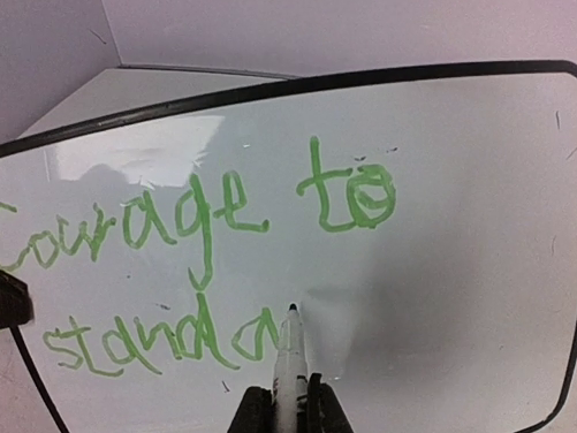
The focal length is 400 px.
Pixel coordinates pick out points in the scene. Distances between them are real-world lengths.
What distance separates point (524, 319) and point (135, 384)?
7.37 inches

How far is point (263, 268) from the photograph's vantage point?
15.4 centimetres

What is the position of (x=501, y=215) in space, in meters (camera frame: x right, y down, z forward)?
(0.088, 0.000, 0.149)

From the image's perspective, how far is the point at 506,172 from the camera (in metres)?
0.145

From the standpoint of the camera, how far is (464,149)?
143mm

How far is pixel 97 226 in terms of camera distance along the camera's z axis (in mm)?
150

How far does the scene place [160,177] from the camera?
0.145 meters

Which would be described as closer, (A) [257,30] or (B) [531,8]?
(B) [531,8]

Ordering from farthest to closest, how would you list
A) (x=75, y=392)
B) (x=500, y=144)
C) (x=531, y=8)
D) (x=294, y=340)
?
(x=531, y=8)
(x=75, y=392)
(x=500, y=144)
(x=294, y=340)

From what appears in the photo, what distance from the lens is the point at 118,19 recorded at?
2.263 feet

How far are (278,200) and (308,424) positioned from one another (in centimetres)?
8.7

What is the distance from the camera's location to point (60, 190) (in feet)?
0.481

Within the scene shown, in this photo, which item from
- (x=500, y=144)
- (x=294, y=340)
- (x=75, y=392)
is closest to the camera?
(x=294, y=340)

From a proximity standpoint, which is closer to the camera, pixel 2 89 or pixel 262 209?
pixel 262 209

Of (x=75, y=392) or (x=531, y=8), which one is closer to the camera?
(x=75, y=392)

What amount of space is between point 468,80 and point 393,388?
138 millimetres

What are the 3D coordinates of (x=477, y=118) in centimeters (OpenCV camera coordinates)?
(7.4, -3.8, 14.0)

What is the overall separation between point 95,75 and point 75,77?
0.052m

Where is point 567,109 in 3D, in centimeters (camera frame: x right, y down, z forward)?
(12.0, -4.5, 13.8)

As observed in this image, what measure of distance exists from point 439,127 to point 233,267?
0.316 ft

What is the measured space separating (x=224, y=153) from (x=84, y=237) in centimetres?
7.0

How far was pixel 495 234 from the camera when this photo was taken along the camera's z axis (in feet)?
0.495

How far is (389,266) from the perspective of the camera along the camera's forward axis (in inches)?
6.05
